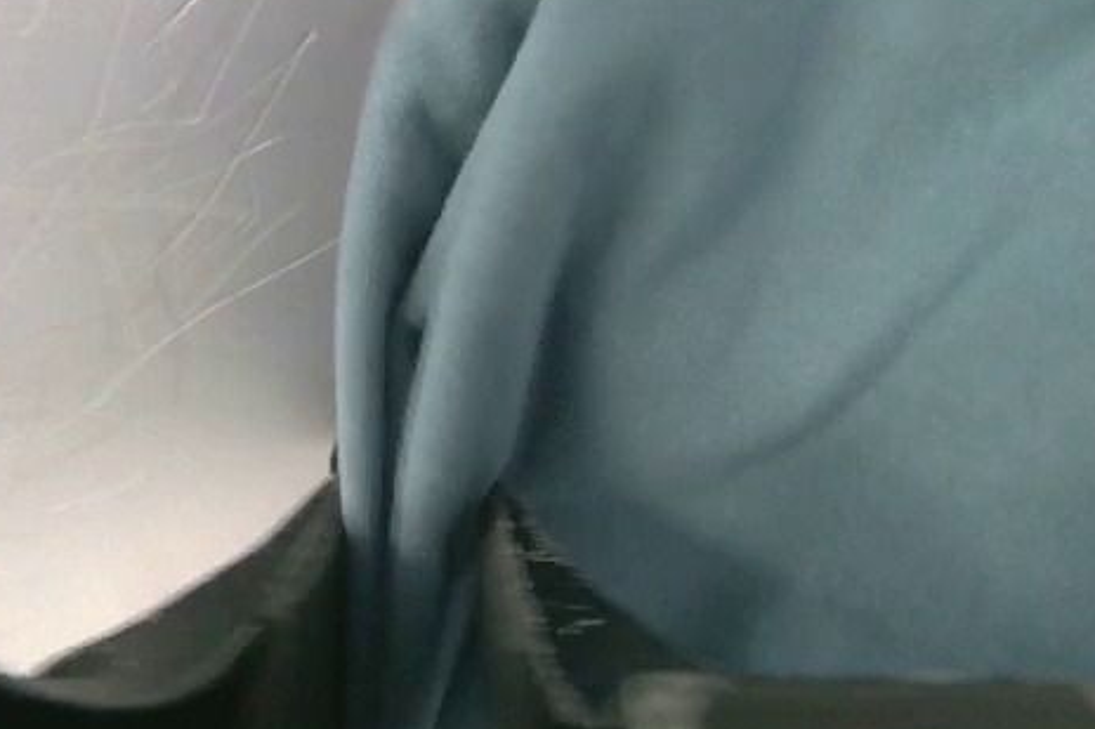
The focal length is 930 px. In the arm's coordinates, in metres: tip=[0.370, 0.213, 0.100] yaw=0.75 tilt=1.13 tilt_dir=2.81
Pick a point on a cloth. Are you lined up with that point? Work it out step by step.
Cloth: at (777, 246)
Where the gripper would land if lowered vertically: (647, 484)
Error right in the image ≈ 0.024 m
Error up in the image ≈ 0.049 m
Image right, in the arm's axes = (cos(yaw), sin(yaw)) = (cos(0.75), sin(0.75)) = (0.732, 0.682)
Image up, in the arm's axes = (-sin(yaw), cos(yaw)) = (-0.682, 0.732)
Move = error right × image right + error up × image up = 0.024 × (0.732, 0.682) + 0.049 × (-0.682, 0.732) = (-0.016, 0.052) m
Goal = tip + move = (0.370, 0.213) + (-0.016, 0.052) = (0.354, 0.265) m
Length of the move = √((-0.016)² + 0.052²) = 0.054 m
Lined up (within 0.02 m)? 0.054 ≥ 0.02, so no
